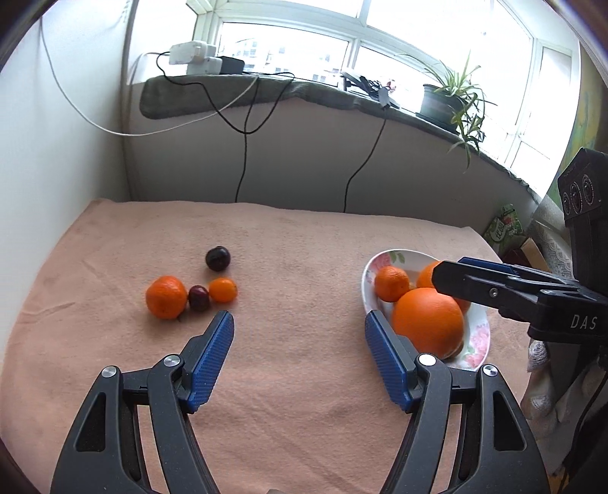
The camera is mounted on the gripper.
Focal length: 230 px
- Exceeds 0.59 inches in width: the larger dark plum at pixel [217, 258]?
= Yep
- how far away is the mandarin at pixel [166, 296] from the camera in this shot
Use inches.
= 6.9
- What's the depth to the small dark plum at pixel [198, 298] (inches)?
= 7.8
